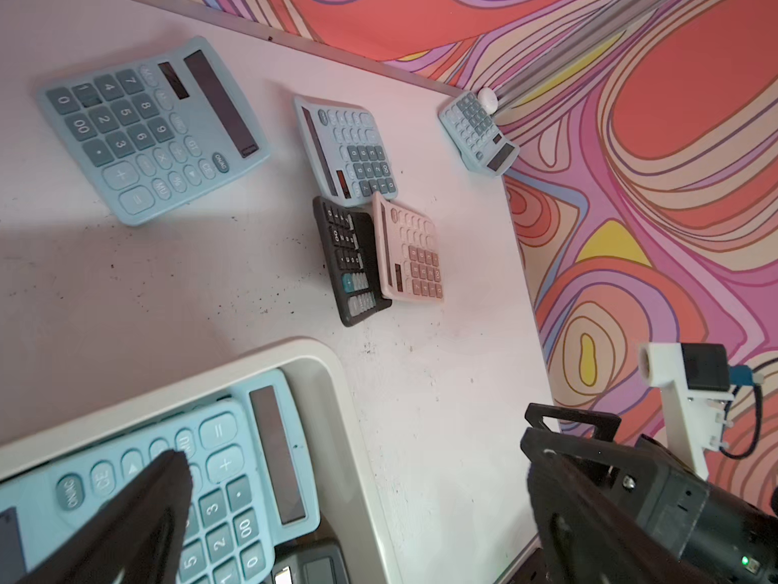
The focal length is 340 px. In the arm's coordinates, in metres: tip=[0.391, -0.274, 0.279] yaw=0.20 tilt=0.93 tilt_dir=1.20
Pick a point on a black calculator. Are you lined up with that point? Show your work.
Black calculator: pixel (340, 243)
Going straight down, the gripper lands at: (226, 419)
Gap right in the image ≈ 0.091 m
Gap up in the image ≈ 0.144 m
Image right, in the arm's axes = (cos(yaw), sin(yaw)) = (cos(0.20), sin(0.20)) = (0.980, 0.199)
Image up, in the arm's axes = (-sin(yaw), cos(yaw)) = (-0.199, 0.980)
Move = gap right · image right + gap up · image up = 0.091 · (0.980, 0.199) + 0.144 · (-0.199, 0.980) = (0.061, 0.159) m
Goal = tip + move = (0.391, -0.274) + (0.061, 0.159) = (0.452, -0.115) m
Length of the move = √(0.061² + 0.159²) = 0.170 m
Lined up (within 0.02 m)? 0.170 ≥ 0.02, so no
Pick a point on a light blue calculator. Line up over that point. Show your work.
Light blue calculator: pixel (154, 123)
Going straight down, the gripper lands at: (226, 419)
Gap right in the image ≈ -0.070 m
Gap up in the image ≈ 0.228 m
Image right, in the arm's axes = (cos(yaw), sin(yaw)) = (cos(0.20), sin(0.20)) = (0.980, 0.199)
Image up, in the arm's axes = (-sin(yaw), cos(yaw)) = (-0.199, 0.980)
Move = gap right · image right + gap up · image up = -0.070 · (0.980, 0.199) + 0.228 · (-0.199, 0.980) = (-0.114, 0.210) m
Goal = tip + move = (0.391, -0.274) + (-0.114, 0.210) = (0.277, -0.064) m
Length of the move = √((-0.114)² + 0.210²) = 0.239 m
Lined up before moving (within 0.02 m)? 0.239 ≥ 0.02, so no
